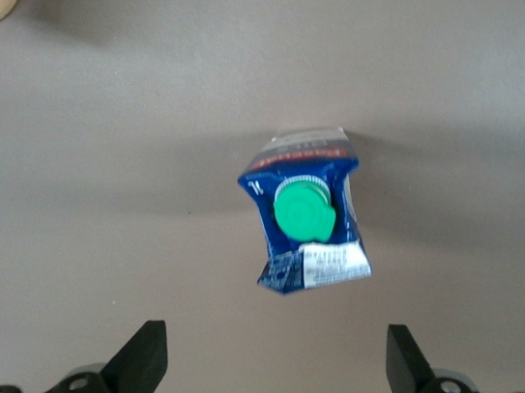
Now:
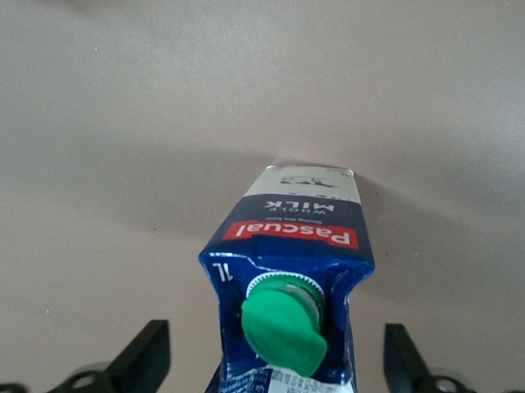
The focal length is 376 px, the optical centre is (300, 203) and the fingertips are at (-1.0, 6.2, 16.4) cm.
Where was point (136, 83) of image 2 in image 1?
[153, 93]
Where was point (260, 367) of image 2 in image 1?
[295, 251]
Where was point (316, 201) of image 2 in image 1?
[313, 142]
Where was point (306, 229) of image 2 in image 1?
[308, 154]
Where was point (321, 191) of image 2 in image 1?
[316, 138]
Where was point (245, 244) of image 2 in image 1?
[267, 168]
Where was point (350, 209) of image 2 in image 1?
[340, 142]
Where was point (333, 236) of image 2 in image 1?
[327, 153]
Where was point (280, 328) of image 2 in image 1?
[302, 212]
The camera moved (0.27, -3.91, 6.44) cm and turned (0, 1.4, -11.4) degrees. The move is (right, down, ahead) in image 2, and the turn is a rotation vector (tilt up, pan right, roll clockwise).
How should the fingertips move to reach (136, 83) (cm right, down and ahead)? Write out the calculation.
Same point in image 1: (153, 93)
Lens distortion: small
Corrected for the turn = (153, 93) rotated by (0, -1.4, 11.4) degrees = (167, 64)
Parallax in x = 167 - 136 = 31 px
Pixels from centre = 167 - 300 = -133 px
Depth = (focal length · move right - pixels from centre · move ahead) / parallax = (376 · 0.27 - (-133) · 6.44) / 31 = (101.52 - (-856.52)) / 31 = 958.04 / 31 = 30.9 cm
Right of the camera = (x - centre x) · depth / focal length = (136 - 300) · 30.9 / 376 = -13.5 cm
Down from the camera = (y - centre y) · depth / focal length = (83 - 203) · 30.9 / 376 = -9.9 cm
From the fingertips = (right, down, depth) - fingertips = (-13.5, -9.9, 30.9) - (-1.0, 6.2, 16.4) = (-12.5, -16.1, 14.5) cm
Between the fingers? no
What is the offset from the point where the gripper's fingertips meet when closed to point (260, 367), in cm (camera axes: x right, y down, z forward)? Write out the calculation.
Same point in image 1: (295, 251)
Lens distortion: small
Corrected for the turn = (295, 251) rotated by (0, -1.4, 11.4) degrees = (276, 248)
Parallax in y = 248 - 367 = -119 px
Pixels from centre = 248 - 203 = 45 px
Depth = (focal length · move down - pixels from centre · move ahead) / parallax = (376 · (-3.91) - 45 · 6.44) / (-119) = (-1470.16 - 289.8) / (-119) = -1759.96 / (-119) = 14.8 cm
Right of the camera = (x - centre x) · depth / focal length = (260 - 300) · 14.8 / 376 = -1.6 cm
Down from the camera = (y - centre y) · depth / focal length = (367 - 203) · 14.8 / 376 = 6.5 cm
From the fingertips = (right, down, depth) - fingertips = (-1.6, 6.5, 14.8) - (-1.0, 6.2, 16.4) = (-0.6, 0.3, -1.6) cm
Between the fingers? yes
